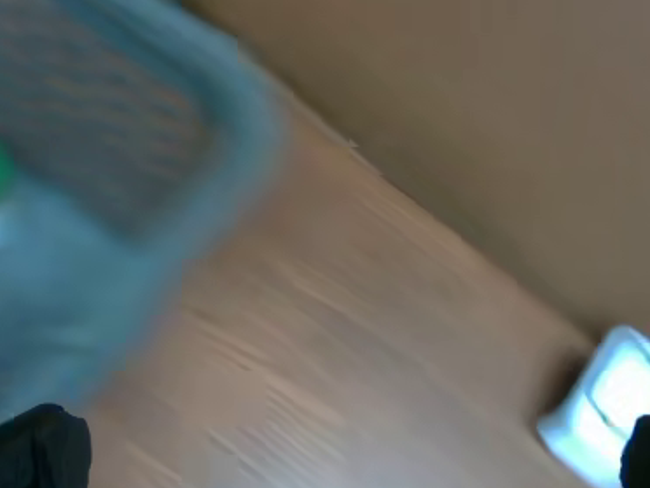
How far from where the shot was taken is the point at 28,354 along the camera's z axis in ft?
1.454

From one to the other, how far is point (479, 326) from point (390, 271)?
0.113 metres

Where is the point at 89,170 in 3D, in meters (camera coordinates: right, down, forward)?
(-0.177, -0.056, 0.436)

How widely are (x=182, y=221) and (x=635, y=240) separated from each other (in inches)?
18.04

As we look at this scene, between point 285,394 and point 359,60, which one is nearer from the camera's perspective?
point 285,394

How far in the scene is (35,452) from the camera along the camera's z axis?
0.086 metres

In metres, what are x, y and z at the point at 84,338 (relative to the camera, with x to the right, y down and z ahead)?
(-0.089, 0.035, 0.216)

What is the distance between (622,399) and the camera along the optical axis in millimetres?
523

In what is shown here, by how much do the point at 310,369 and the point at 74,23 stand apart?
34.3cm

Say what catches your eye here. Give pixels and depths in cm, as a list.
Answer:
- basket (201,116): 31.2 cm

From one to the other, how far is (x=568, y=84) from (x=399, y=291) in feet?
0.847

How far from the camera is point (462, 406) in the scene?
1.827 feet

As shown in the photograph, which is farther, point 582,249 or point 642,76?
point 582,249

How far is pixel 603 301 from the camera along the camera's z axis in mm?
605

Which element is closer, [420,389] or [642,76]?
[642,76]

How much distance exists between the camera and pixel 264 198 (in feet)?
1.980

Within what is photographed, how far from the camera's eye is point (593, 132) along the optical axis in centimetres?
48.7

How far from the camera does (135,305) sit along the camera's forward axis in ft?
0.744
